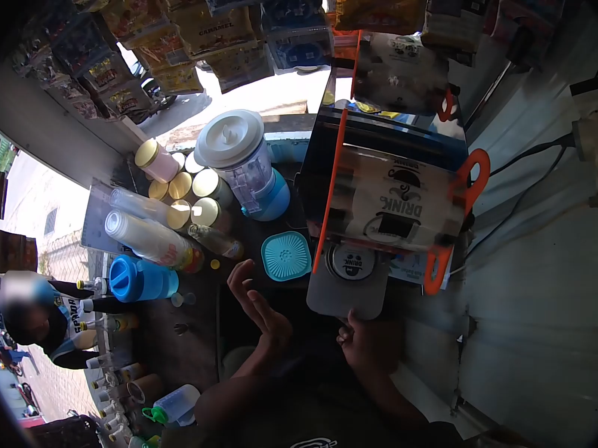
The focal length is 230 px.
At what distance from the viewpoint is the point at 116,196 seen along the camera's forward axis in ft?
1.470

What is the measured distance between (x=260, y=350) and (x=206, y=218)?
38.2 centimetres

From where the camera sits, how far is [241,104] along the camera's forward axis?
75.12 inches

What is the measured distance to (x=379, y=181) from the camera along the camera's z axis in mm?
189

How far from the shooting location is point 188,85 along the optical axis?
321 mm

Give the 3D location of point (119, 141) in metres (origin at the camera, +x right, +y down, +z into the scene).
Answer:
(-0.598, -0.272, 0.550)

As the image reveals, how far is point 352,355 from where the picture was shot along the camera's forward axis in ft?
1.379

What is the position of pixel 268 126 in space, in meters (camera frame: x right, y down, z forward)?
(-0.099, -0.307, 0.679)

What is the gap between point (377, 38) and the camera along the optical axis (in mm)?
222

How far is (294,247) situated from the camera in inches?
26.34

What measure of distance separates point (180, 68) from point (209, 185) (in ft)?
1.248

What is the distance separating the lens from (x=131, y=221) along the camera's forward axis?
15.22 inches

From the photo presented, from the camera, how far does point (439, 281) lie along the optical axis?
203mm

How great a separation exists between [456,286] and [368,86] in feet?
1.912

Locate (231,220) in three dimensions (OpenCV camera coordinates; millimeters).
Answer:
(-209, -12, 694)

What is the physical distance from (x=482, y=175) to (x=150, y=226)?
0.582m
